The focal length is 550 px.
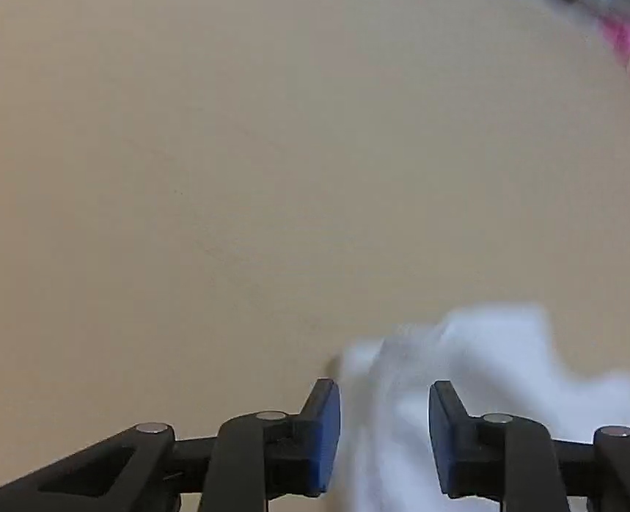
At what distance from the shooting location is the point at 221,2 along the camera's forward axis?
0.573 meters

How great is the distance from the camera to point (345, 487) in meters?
0.255

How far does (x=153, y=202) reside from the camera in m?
0.347

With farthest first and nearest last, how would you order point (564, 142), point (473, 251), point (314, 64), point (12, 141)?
point (564, 142)
point (314, 64)
point (473, 251)
point (12, 141)

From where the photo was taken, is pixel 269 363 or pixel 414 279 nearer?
pixel 269 363

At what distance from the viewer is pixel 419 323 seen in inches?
13.73

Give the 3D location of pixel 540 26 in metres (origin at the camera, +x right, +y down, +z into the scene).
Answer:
(0.491, -0.522, 1.074)

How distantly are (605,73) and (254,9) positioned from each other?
87.4 centimetres

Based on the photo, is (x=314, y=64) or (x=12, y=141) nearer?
(x=12, y=141)

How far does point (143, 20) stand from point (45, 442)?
1.374 ft

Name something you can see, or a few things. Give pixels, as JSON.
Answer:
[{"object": "small white garment", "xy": [558, 433]}]

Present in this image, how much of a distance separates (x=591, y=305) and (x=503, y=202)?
0.131 metres

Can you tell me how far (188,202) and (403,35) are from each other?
467 millimetres

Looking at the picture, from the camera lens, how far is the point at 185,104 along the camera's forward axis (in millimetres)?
426

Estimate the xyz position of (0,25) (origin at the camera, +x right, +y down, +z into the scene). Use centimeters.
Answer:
(-30.3, -21.2, 41.8)

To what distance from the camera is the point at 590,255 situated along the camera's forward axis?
0.503 metres

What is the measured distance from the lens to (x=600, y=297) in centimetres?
46.2

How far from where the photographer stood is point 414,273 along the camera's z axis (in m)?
0.384
